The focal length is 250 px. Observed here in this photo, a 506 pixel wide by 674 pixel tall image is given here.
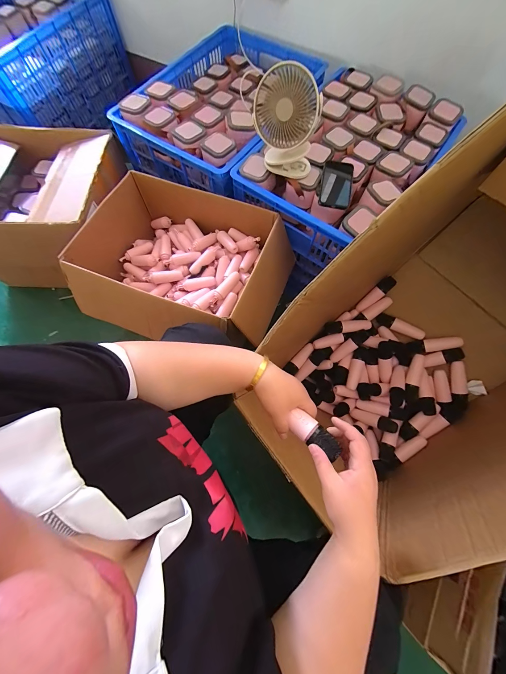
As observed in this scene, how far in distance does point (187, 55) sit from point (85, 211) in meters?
0.67

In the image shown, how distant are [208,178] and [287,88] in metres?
0.30

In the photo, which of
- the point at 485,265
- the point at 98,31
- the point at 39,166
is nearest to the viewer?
the point at 485,265

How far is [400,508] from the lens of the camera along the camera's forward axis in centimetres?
55.6

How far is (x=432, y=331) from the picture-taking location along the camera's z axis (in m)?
0.74

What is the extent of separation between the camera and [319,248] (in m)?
0.74

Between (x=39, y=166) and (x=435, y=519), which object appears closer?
(x=435, y=519)

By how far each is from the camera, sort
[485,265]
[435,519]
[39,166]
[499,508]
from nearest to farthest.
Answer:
[499,508], [435,519], [485,265], [39,166]

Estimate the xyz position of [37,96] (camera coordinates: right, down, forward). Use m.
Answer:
(-0.784, -0.873, 0.916)

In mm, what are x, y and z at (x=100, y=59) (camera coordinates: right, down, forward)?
(-641, -1164, 1057)

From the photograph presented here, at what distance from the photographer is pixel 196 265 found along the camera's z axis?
0.78 metres

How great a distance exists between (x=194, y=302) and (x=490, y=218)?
0.76 m

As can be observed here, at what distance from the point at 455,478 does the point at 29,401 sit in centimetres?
73.2

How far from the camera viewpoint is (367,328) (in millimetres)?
730

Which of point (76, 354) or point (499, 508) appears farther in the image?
point (499, 508)

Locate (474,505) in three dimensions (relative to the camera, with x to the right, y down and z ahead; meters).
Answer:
(0.394, 0.300, 0.448)

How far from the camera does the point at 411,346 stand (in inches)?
28.40

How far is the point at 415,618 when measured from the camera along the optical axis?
0.54 metres

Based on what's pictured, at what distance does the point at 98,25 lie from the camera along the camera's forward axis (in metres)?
1.02

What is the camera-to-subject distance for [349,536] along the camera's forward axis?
300 millimetres

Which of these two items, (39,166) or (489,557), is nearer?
(489,557)

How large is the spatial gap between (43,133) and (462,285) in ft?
4.28

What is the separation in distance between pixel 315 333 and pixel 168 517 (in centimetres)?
60.5
